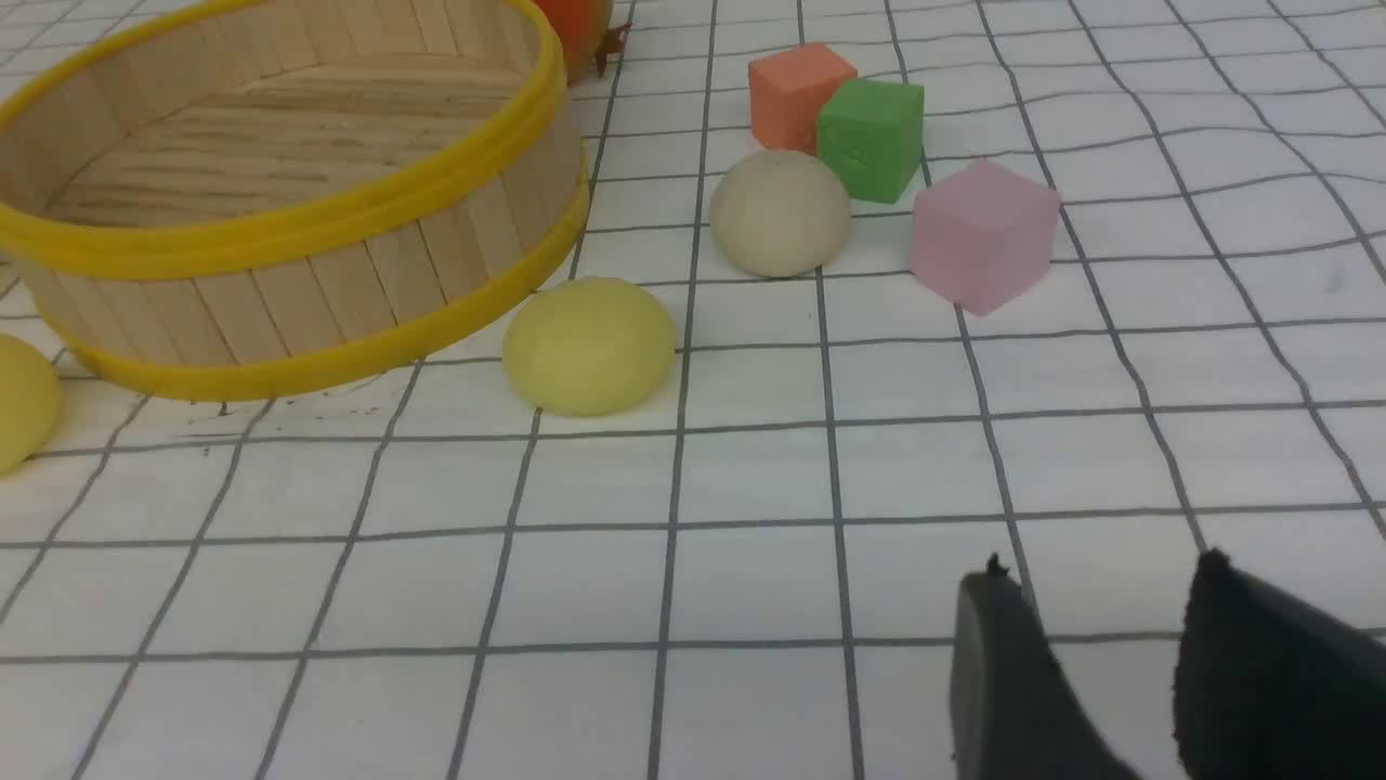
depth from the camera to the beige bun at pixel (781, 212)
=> 0.362 m.
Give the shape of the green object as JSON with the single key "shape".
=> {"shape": "cube"}
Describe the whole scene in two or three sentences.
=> A white surface with a dark grid pattern holds a round wooden basket with yellow rims at the left, with yellow bun-like objects beside it. Further back are a beige bun-like object, orange, green and pink blocks, and a partly visible red-orange object behind the basket. Dark gripper fingers show at the bottom right.
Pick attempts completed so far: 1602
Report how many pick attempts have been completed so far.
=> So far, 1602 pick attempts have been completed.
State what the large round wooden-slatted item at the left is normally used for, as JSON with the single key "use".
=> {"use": "holding or steaming food"}
